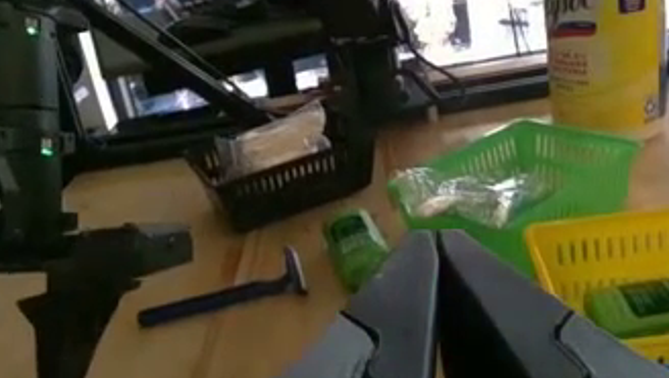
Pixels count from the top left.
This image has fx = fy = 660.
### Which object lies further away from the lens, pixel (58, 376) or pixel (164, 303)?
Between pixel (58, 376) and pixel (164, 303), the object deeper in the scene is pixel (164, 303).

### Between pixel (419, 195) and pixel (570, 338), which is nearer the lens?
Of pixel (419, 195) and pixel (570, 338), the one nearer the lens is pixel (570, 338).

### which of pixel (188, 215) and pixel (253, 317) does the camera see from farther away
Seen from the camera, of pixel (188, 215) and pixel (253, 317) the further one is pixel (188, 215).

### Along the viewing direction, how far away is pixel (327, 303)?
The estimated depth of pixel (327, 303) from the camera is 44.8 cm.

